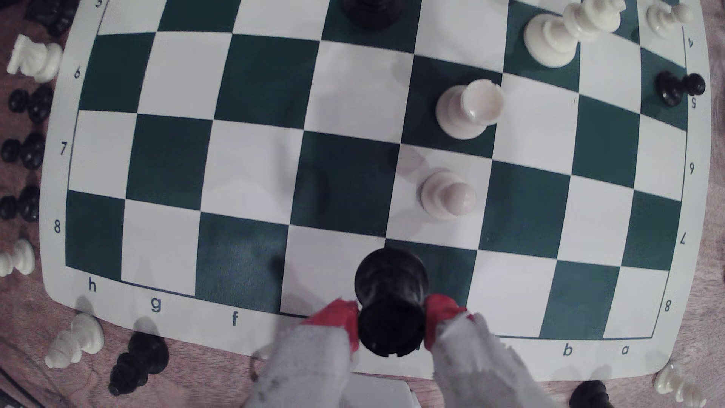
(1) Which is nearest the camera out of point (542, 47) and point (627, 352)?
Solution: Point (542, 47)
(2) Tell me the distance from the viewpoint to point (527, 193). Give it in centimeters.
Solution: 18.2 cm
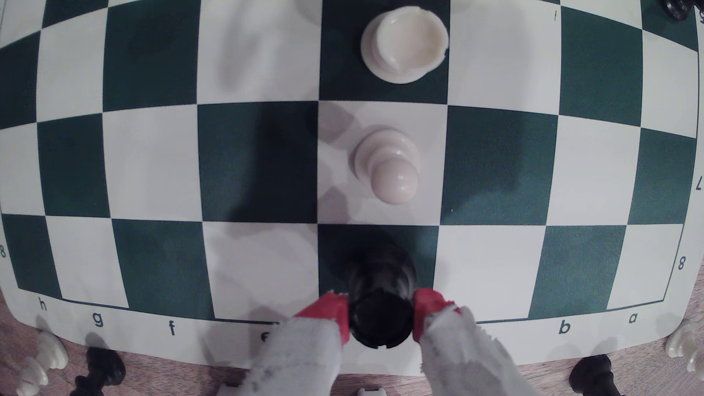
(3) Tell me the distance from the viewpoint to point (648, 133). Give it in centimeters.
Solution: 12.9 cm
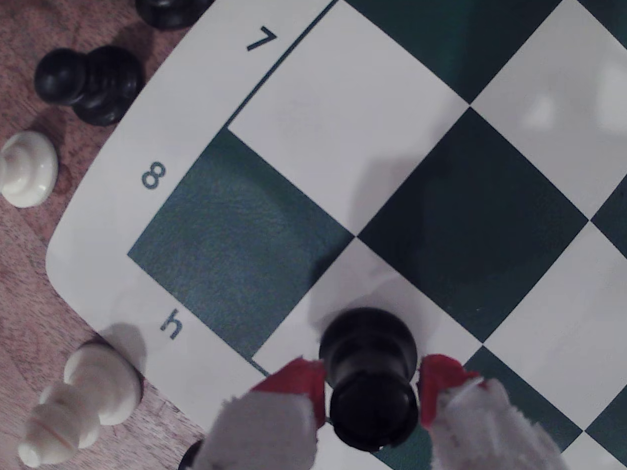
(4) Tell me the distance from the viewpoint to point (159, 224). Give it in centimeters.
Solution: 13.6 cm
